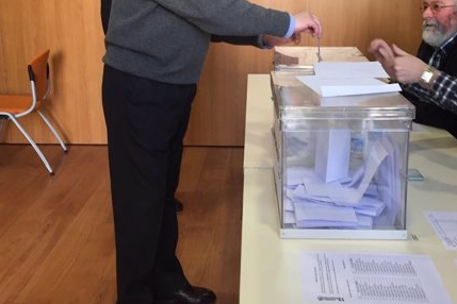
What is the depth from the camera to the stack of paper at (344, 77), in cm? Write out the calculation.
Edge pixels: (302, 83), (397, 83)
Actual size across the view ≈ 24.1 cm
Size in pixels = 397 − 302 = 95 px
Focal length ≈ 550 px
Depth = focal length × actual size ÷ size in pixels = 550 × 24.1 ÷ 95 = 139.5 cm
